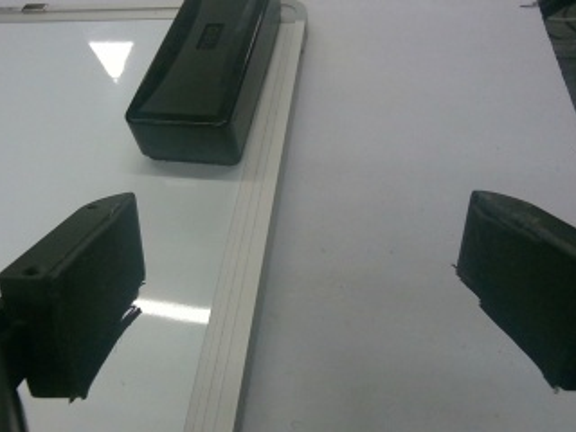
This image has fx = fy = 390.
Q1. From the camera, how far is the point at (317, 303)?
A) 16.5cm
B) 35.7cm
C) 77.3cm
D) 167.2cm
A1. A

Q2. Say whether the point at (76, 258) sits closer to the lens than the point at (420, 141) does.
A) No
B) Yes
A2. B

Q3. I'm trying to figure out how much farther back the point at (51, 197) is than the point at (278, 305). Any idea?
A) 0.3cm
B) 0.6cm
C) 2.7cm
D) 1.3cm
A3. C

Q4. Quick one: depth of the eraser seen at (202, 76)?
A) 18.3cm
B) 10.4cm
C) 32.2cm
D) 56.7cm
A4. A

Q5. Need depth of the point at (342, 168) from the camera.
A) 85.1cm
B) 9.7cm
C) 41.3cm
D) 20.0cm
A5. D

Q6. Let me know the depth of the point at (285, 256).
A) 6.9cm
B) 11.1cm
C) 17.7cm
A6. C

